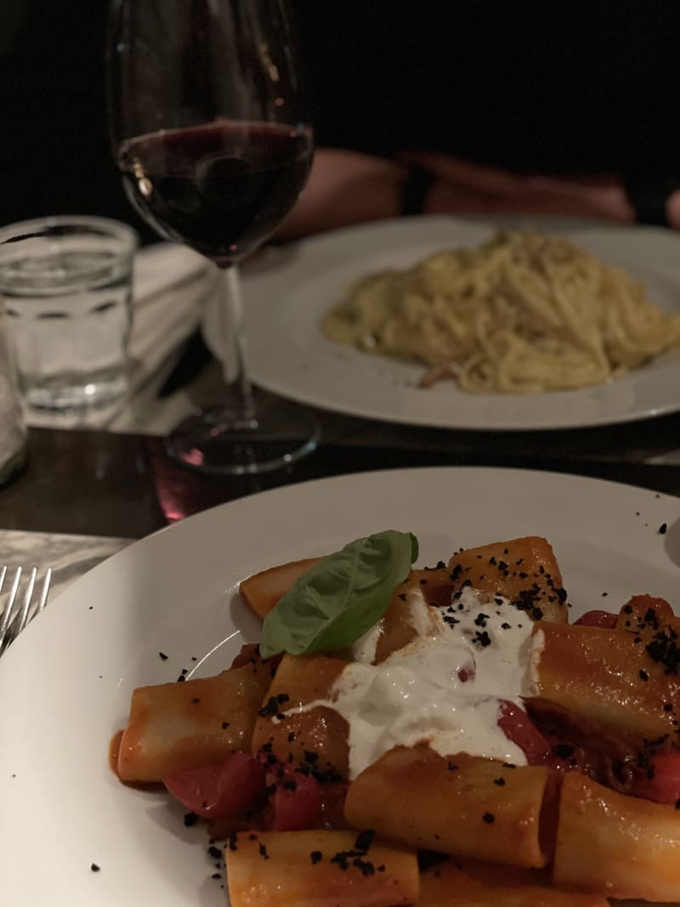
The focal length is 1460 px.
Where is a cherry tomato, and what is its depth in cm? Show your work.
Pixel: (219, 787)
Opposite edges: (172, 795), (263, 779)
Apparent size = √((263 − 172)² + (795 − 779)²) = 92 px
Actual size ≈ 2.7 cm
Depth = focal length × actual size / apparent size = 1460 × 2.7 / 92 = 42.8 cm
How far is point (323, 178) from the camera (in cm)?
95.0
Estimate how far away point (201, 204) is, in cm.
58.3
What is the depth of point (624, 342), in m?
0.670
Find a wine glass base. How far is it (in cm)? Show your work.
Pixel: (243, 439)
Opposite edges: (165, 448), (320, 432)
Apparent size = √((320 − 165)² + (448 − 432)²) = 156 px
Actual size ≈ 6.8 cm
Depth = focal length × actual size / apparent size = 1460 × 6.8 / 156 = 63.6 cm
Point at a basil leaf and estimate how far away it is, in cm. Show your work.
Pixel: (339, 596)
Opposite edges: (263, 655), (416, 538)
Apparent size = √((416 − 263)² + (655 − 538)²) = 193 px
Actual size ≈ 6.0 cm
Depth = focal length × actual size / apparent size = 1460 × 6.0 / 193 = 45.4 cm
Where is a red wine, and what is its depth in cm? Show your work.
Pixel: (218, 183)
Opposite edges: (127, 189), (307, 175)
Apparent size = √((307 − 127)² + (189 − 175)²) = 181 px
Actual size ≈ 7.3 cm
Depth = focal length × actual size / apparent size = 1460 × 7.3 / 181 = 58.9 cm
